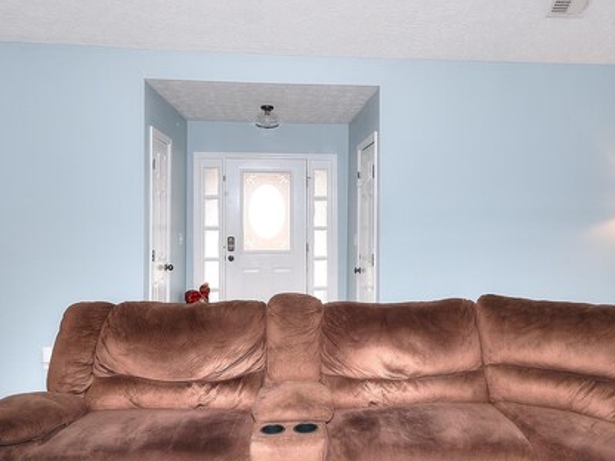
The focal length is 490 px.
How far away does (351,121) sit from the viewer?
5.47 metres

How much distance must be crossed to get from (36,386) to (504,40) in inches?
178

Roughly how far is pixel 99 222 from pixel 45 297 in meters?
0.70

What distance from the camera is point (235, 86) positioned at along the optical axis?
407 centimetres

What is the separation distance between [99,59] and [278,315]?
8.70 feet

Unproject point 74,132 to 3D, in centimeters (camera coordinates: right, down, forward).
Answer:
(-179, -77, 388)

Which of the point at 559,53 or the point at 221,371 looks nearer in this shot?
the point at 221,371

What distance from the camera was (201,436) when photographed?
6.73 ft

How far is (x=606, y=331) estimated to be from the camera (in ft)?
7.76

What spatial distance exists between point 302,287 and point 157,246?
1908 millimetres

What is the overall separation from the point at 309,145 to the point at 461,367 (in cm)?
373

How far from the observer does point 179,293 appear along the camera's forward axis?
17.4 ft

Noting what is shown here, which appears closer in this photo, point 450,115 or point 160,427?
point 160,427

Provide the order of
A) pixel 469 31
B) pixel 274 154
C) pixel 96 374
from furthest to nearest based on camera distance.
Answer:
pixel 274 154 > pixel 469 31 > pixel 96 374

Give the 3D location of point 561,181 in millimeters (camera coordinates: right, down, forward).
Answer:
(2162, -422, 3987)

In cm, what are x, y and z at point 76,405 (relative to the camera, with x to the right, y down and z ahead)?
(-106, 81, 235)

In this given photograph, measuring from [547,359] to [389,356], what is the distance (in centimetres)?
82

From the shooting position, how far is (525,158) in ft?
13.1

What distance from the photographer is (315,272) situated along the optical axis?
19.0ft

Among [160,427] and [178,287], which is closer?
[160,427]

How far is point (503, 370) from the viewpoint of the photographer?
8.22 ft

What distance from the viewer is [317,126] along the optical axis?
5.70 m

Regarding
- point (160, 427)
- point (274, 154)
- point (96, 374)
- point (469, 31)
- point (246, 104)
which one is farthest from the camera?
point (274, 154)
